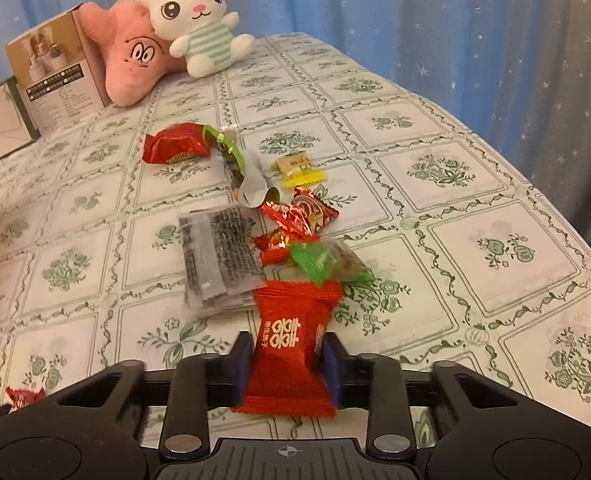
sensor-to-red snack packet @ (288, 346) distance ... 13 cm
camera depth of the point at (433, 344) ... 16 cm
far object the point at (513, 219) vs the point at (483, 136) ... the point at (483, 136)
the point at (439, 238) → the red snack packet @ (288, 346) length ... 13 cm
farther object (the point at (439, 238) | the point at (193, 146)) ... the point at (193, 146)
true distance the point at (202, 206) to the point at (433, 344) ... 19 cm
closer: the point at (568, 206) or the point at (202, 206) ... the point at (202, 206)
